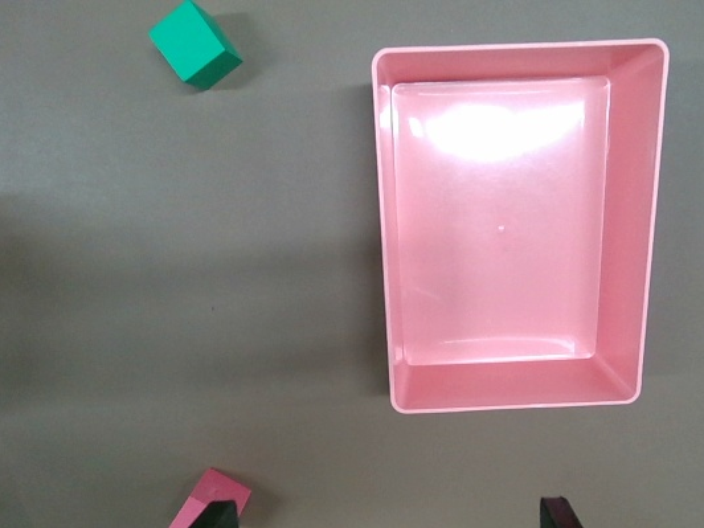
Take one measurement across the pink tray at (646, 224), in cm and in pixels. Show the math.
Actual size ≈ 32.4 cm
Edges: (519, 45), (531, 406)
Size in the image = √((531 - 519)² + (406 - 45)²) = 361 px
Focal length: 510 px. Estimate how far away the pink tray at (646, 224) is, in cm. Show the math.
Distance from the camera = focal length · actual size / size in the image = 510 · 32.4 / 361 = 45.8 cm
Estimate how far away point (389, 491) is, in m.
0.640
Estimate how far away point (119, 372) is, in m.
0.589
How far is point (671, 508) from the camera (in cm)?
65.3
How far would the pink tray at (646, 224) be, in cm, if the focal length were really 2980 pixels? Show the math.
Distance from the camera = focal length · actual size / size in the image = 2980 · 32.4 / 361 = 267.5 cm
